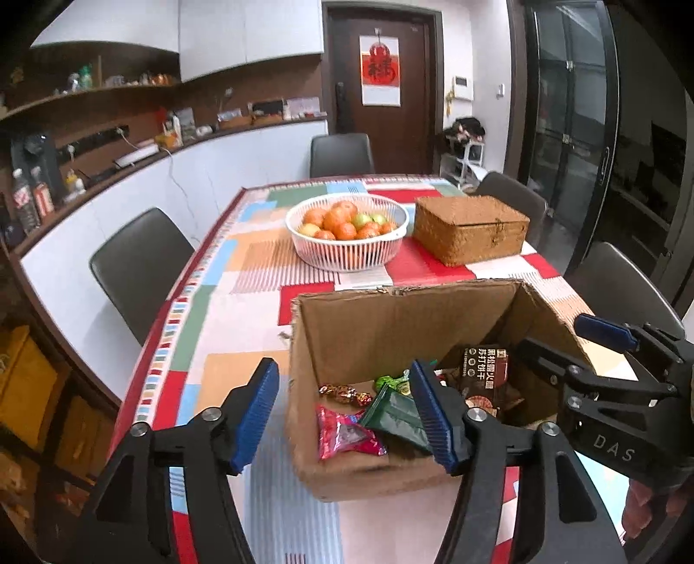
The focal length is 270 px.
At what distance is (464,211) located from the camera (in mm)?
493

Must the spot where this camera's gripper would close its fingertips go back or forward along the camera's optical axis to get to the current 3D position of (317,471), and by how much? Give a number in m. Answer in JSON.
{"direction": "back", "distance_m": 0.019}

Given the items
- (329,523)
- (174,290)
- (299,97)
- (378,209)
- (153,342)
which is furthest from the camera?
(299,97)

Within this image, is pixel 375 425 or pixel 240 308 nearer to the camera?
pixel 375 425

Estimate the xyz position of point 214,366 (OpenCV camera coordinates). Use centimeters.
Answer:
(-18.3, 10.1, 33.6)

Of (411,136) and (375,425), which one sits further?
(411,136)

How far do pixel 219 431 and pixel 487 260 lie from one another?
576 millimetres

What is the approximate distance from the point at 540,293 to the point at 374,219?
0.390 meters

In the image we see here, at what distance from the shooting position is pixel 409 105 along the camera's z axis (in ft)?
5.932

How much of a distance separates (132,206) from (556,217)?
88.30 inches

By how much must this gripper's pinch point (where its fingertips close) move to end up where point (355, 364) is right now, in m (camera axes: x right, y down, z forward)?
(0.012, 0.038, 0.146)

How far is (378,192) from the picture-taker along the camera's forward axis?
0.851 m

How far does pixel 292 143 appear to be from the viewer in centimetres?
157.2

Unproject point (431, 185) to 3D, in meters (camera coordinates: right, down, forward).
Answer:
(0.337, -0.425, 0.928)

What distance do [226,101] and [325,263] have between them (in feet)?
6.350

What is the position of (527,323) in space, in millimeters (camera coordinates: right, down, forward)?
(186, 29, 224)

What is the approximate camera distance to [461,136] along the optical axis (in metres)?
1.630

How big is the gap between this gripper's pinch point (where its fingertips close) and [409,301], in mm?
115

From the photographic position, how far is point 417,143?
80.32 inches

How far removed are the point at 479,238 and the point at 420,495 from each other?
453 millimetres

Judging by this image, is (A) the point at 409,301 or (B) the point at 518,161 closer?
(A) the point at 409,301

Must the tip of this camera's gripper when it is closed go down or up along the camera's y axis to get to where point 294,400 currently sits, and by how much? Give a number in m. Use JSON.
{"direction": "down", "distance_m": 0.028}

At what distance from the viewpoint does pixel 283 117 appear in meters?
1.578

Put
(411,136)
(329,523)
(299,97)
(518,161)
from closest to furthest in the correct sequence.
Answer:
(329,523) < (518,161) < (299,97) < (411,136)

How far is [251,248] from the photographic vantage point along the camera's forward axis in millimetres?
586

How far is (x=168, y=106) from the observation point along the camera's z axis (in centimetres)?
137.1

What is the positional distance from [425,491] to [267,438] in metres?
0.181
